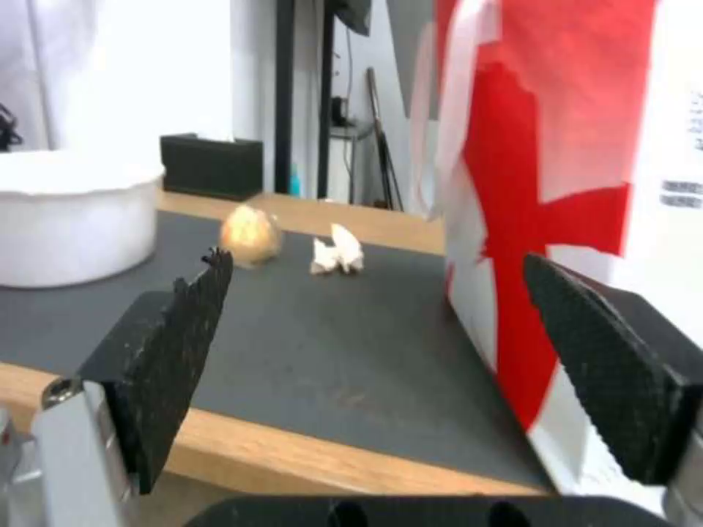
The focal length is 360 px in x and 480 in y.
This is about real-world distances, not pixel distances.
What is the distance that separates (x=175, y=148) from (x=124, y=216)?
0.411 metres

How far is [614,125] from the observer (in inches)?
7.33

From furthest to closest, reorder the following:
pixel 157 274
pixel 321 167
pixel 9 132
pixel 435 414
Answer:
pixel 321 167, pixel 9 132, pixel 157 274, pixel 435 414

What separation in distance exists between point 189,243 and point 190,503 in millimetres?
372

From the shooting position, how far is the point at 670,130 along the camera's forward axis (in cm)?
17.9

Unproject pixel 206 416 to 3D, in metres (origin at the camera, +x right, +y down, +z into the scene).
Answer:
(-0.115, 0.090, 0.277)

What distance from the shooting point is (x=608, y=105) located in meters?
0.187

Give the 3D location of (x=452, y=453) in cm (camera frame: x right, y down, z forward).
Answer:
(7.4, 10.7, 26.3)

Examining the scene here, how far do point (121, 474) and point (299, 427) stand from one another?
212 millimetres

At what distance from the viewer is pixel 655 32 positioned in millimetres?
174

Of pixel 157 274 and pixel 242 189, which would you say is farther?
pixel 242 189

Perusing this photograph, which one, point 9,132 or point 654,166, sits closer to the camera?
point 654,166

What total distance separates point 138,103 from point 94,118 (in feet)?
0.476

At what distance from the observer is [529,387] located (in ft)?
0.801

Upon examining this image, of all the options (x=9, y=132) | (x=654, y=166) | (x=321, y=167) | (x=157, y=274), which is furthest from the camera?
(x=321, y=167)

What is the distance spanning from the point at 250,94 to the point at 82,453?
997mm

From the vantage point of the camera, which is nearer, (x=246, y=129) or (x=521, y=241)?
(x=521, y=241)

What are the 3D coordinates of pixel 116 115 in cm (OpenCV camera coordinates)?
(-63.0, -29.3, 93.6)

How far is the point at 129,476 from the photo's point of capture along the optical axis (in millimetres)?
76

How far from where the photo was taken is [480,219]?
0.931ft

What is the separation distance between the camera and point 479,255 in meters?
0.291

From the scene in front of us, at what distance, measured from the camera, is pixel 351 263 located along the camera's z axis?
19.99 inches

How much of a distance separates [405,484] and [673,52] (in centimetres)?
23.5
